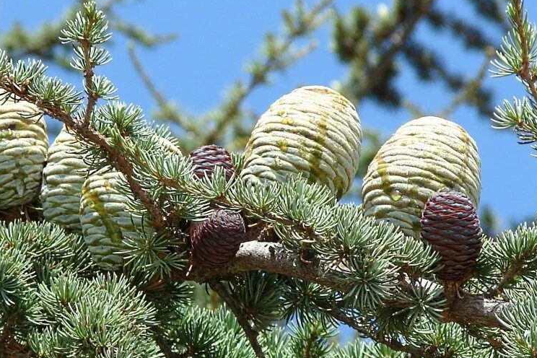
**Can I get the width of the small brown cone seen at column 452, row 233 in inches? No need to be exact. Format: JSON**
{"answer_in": 1}

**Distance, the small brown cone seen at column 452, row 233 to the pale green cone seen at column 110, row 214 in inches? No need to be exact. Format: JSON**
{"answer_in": 6}

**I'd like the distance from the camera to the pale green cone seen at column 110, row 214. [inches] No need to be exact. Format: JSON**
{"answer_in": 31}

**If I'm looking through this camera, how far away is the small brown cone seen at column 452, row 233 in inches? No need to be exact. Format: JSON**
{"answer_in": 28}

